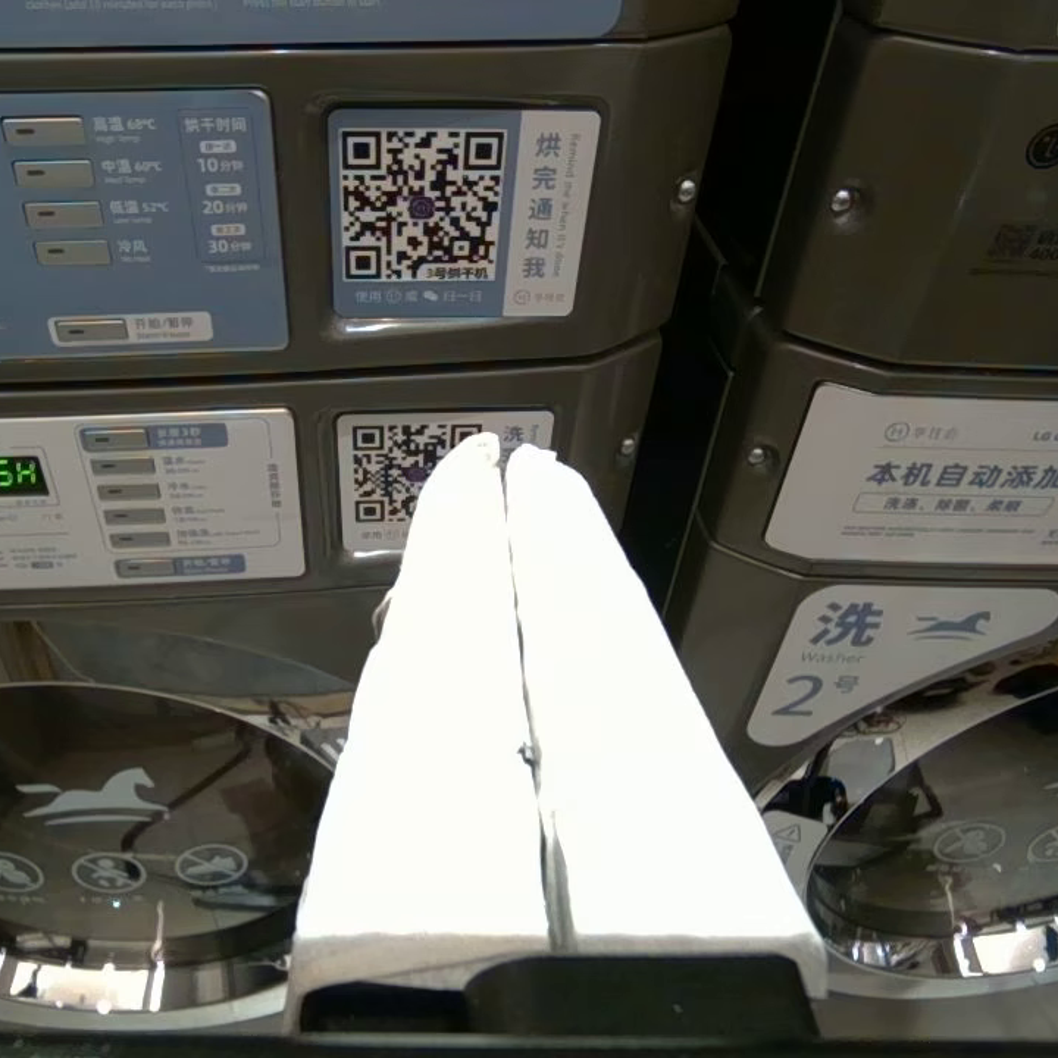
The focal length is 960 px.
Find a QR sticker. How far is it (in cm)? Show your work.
Pixel: (422, 174)
Endpoints: (341, 204), (501, 204)
Apparent size = 501 - 341 = 160 px
Real size: about 6.2 cm
Depth = focal length * real size / apparent size = 960 * 6.2 / 160 = 37.2 cm
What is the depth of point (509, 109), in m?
0.347
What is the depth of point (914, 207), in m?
0.385
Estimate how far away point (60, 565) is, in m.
0.474
